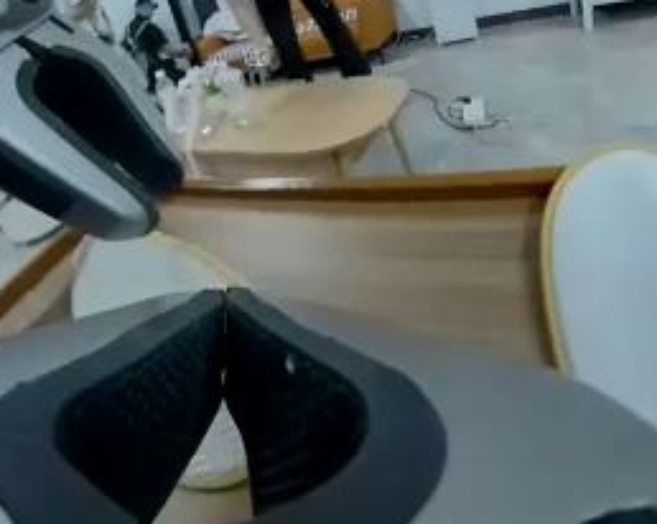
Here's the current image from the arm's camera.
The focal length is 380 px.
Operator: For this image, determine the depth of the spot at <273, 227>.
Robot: 29.5 centimeters
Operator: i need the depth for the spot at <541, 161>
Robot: 133.2 centimeters
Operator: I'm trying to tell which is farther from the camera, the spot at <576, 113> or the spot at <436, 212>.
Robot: the spot at <576, 113>
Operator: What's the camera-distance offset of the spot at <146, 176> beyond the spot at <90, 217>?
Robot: 4.9 centimeters
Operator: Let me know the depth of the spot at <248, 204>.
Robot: 32.1 centimeters
